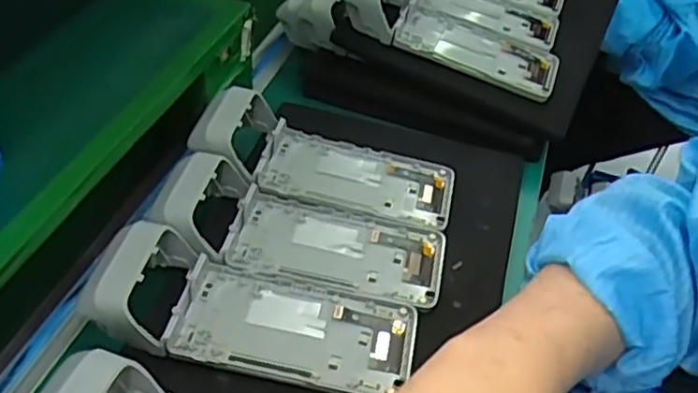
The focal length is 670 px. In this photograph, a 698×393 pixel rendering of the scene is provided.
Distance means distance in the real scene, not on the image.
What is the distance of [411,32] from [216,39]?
0.200 m

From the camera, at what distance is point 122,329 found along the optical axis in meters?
0.431

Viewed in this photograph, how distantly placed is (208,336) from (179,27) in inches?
9.94

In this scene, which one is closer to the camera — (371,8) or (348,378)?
(348,378)

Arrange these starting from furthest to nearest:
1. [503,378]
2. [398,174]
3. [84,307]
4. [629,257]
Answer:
[398,174], [84,307], [629,257], [503,378]

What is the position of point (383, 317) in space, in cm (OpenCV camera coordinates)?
(2.5, 8.8, 48.5)

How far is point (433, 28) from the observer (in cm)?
67.1

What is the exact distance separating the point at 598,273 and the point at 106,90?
1.169 ft

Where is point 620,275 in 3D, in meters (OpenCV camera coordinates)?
(0.148, 0.043, 0.364)

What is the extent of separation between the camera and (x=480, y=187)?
59.1 centimetres

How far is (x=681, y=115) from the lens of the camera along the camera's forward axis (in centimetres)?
104.6

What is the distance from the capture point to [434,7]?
0.681 metres

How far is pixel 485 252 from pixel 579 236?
16.6cm

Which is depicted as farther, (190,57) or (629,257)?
(190,57)

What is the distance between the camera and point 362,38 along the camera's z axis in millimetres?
642

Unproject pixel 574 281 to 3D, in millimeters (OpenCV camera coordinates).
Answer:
(123, 46, 364)

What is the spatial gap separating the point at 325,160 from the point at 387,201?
0.068m

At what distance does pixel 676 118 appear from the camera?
3.449 ft

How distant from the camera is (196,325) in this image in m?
0.465

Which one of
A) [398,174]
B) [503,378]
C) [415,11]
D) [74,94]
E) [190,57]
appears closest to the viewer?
[503,378]

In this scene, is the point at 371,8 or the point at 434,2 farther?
the point at 434,2

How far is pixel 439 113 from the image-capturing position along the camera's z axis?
0.629 m

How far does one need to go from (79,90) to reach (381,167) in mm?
251
